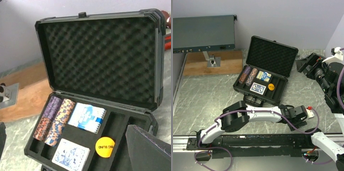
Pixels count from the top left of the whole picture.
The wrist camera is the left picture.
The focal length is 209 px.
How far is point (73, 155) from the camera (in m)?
0.52
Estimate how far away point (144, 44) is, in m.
0.42
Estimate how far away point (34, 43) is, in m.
0.78
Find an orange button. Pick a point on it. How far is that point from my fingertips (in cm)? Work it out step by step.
Where the fingertips would meet: at (64, 128), depth: about 14.9 cm
Orange button: at (104, 146), depth: about 49.5 cm
Forward = object depth - fingertip depth = 49.5 - 14.9 = 34.6 cm
Right of the fingertips: about 8.2 cm
Down from the fingertips: about 8.8 cm
Distance = sqrt(forward^2 + right^2 + down^2) = sqrt(34.6^2 + 8.2^2 + 8.8^2) = 36.6 cm
